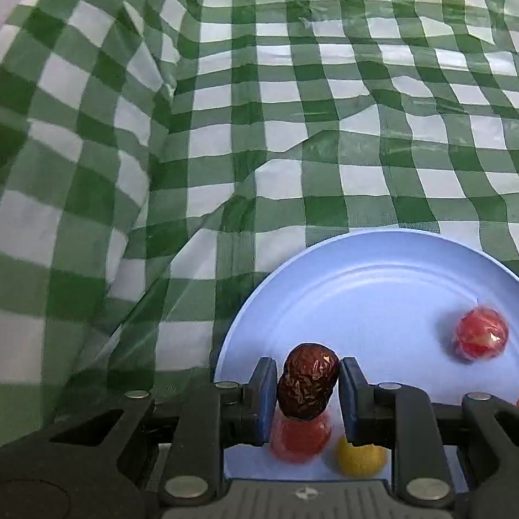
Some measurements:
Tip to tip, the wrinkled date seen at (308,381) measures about one inch.
